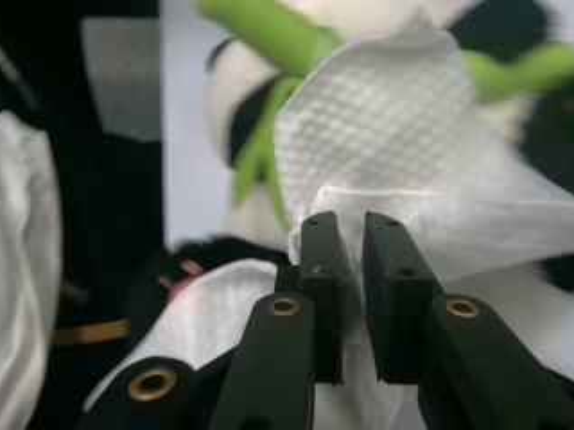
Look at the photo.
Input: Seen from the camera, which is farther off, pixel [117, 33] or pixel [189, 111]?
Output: pixel [117, 33]
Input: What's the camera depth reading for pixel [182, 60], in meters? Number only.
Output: 0.315
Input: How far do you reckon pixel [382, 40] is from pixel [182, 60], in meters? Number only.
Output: 0.228
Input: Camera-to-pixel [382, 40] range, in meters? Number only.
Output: 0.129
